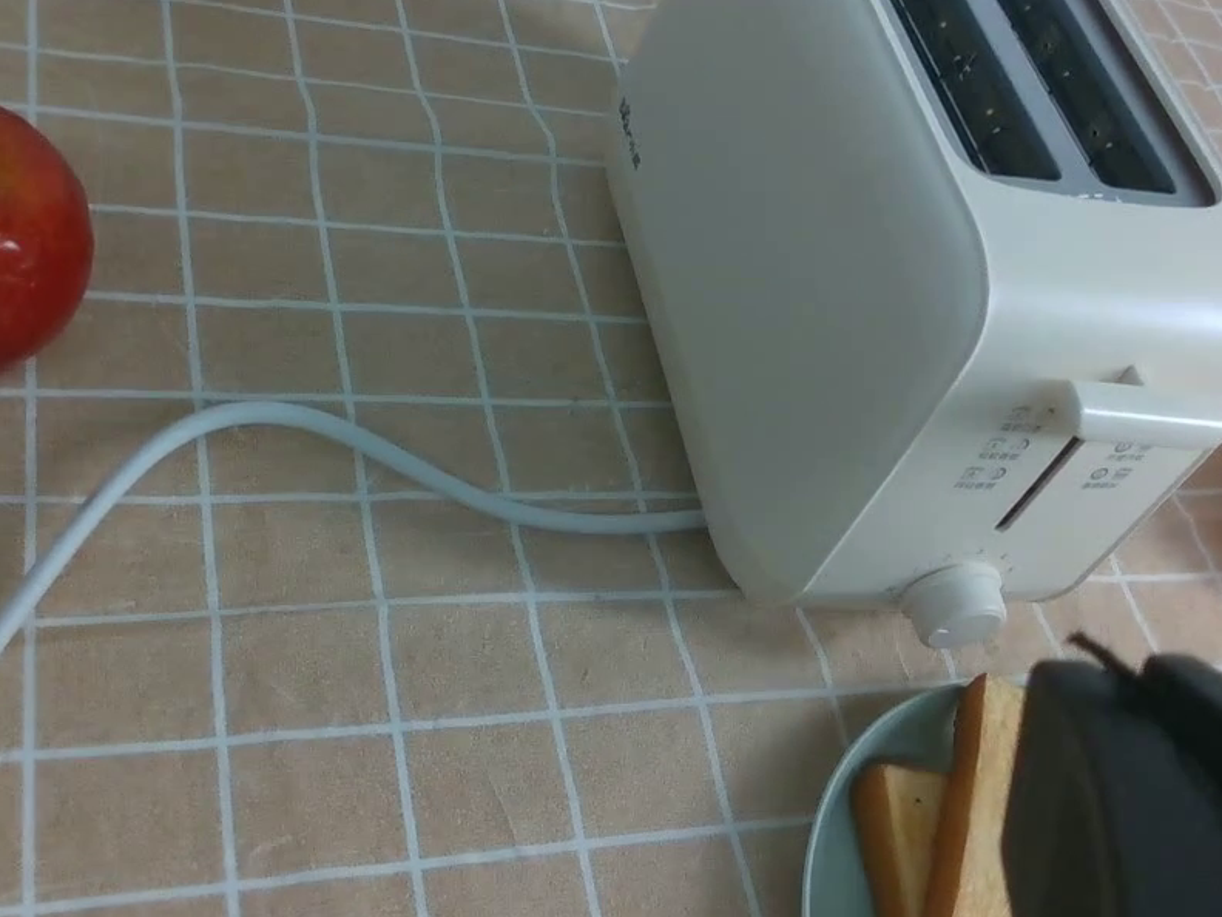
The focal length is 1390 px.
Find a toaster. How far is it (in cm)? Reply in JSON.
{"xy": [962, 267], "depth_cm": 34.7}
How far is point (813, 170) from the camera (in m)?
0.393
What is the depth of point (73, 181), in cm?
39.0
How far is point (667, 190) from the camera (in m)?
0.469
